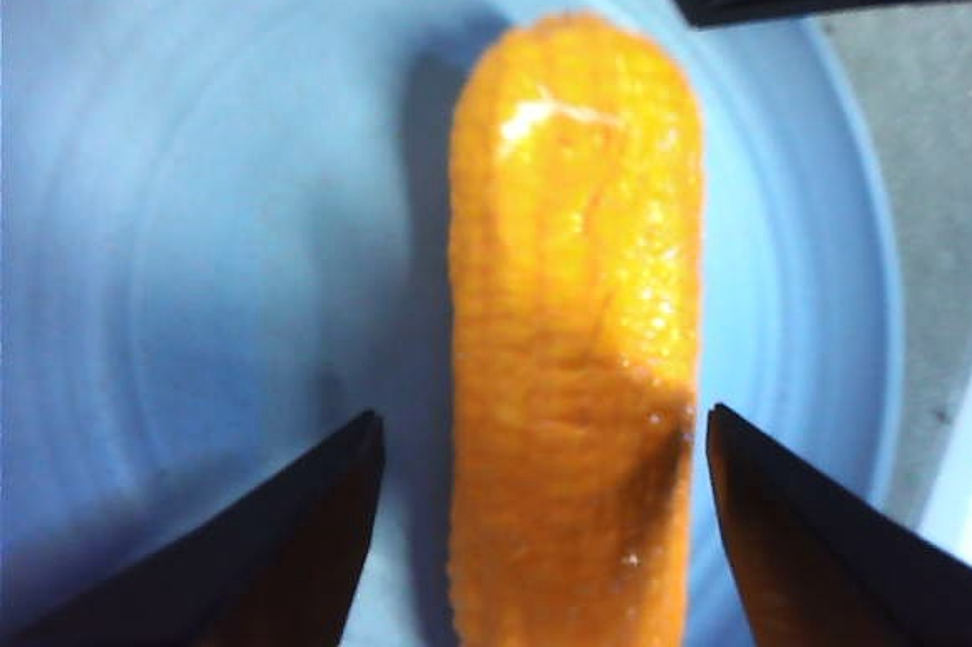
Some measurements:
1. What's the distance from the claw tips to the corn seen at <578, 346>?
14 mm
